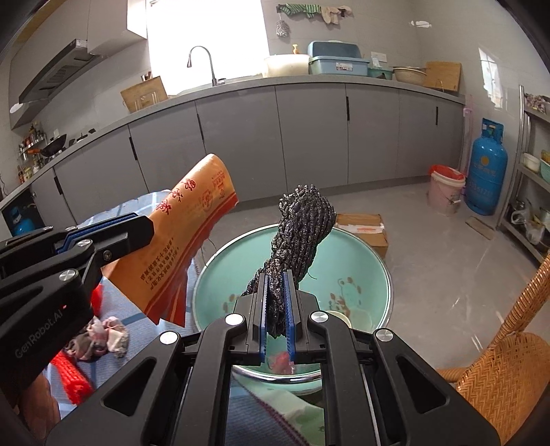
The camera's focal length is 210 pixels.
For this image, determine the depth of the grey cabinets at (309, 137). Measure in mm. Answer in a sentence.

The camera is separated from the grey cabinets at (309, 137) by 1114 mm.

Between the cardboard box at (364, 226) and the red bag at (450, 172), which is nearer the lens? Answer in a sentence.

Between the cardboard box at (364, 226) and the red bag at (450, 172), the nearer to the camera turns out to be the cardboard box.

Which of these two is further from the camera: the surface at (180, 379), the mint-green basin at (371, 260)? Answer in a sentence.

Checking the surface at (180, 379) against the mint-green basin at (371, 260), the farther from the camera turns out to be the mint-green basin at (371, 260).

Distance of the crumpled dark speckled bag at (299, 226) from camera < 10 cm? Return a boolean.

False

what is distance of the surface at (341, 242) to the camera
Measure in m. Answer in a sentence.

The surface at (341, 242) is at a depth of 0.282 m.

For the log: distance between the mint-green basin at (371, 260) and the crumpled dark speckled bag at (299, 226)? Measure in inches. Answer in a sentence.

The distance from the mint-green basin at (371, 260) to the crumpled dark speckled bag at (299, 226) is 5.5 in.

